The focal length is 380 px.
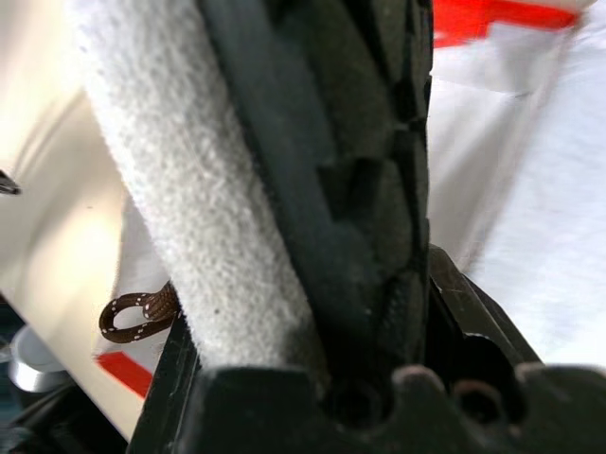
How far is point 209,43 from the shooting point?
0.050 m

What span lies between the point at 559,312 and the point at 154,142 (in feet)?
0.558

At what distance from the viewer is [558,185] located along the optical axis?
153 mm

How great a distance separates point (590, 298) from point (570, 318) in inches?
0.44

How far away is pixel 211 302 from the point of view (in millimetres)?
60

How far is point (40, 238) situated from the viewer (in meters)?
0.331

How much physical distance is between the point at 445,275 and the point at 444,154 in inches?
5.45

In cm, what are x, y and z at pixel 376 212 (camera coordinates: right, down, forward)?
(1.2, -0.2, 5.8)

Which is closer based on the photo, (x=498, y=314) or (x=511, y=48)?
(x=498, y=314)

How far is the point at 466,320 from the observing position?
6.5cm

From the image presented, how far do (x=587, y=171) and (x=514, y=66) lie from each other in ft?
0.176

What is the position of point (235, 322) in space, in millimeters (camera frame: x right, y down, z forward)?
(-10, 16, 61)

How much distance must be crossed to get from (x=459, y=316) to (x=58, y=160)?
349mm

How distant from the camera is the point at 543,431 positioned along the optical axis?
0.162ft

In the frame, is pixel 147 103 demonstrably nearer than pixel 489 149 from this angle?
Yes

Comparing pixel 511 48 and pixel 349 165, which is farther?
pixel 511 48

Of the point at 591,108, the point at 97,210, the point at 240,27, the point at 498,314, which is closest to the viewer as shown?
the point at 240,27

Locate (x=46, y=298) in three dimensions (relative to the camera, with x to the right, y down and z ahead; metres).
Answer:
(-0.225, 0.066, 0.331)

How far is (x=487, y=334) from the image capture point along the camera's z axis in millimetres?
63

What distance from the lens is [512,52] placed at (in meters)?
0.154

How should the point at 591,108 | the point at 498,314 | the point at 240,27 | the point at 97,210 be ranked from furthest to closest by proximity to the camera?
the point at 97,210
the point at 591,108
the point at 498,314
the point at 240,27

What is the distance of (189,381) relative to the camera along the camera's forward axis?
64mm
